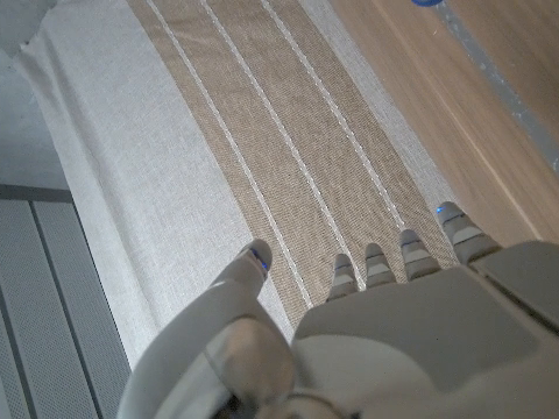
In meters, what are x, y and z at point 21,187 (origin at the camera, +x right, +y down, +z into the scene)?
(-1.004, -0.073, 1.106)

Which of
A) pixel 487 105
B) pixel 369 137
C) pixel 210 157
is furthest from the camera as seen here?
pixel 210 157

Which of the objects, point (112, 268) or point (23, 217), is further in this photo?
point (23, 217)

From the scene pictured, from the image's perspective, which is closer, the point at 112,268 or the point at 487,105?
the point at 487,105

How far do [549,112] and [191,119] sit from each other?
59.7 cm

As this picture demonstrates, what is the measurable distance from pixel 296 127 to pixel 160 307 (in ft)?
1.604

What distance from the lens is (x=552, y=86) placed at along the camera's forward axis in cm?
15.2

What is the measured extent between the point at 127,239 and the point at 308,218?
1.524 feet

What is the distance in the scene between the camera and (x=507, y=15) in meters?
0.158

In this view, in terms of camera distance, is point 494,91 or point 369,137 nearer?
point 494,91

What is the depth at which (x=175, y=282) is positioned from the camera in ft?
1.990

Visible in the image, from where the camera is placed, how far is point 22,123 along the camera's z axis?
94.1 centimetres

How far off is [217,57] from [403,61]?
41.7 centimetres

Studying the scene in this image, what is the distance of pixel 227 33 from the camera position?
590mm

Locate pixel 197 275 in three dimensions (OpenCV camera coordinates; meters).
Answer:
(-0.179, 0.135, 0.582)

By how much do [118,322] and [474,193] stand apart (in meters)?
0.807

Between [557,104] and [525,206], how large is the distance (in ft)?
0.406

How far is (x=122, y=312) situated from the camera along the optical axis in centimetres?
66.8

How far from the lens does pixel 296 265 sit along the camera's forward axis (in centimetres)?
50.5

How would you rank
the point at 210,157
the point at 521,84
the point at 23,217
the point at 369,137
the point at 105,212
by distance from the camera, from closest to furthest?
the point at 521,84, the point at 369,137, the point at 210,157, the point at 105,212, the point at 23,217

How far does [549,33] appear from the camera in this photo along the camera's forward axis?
5.43 inches

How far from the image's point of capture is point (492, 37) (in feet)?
0.585

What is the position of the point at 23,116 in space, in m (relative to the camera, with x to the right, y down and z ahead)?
(-0.824, -0.273, 0.925)
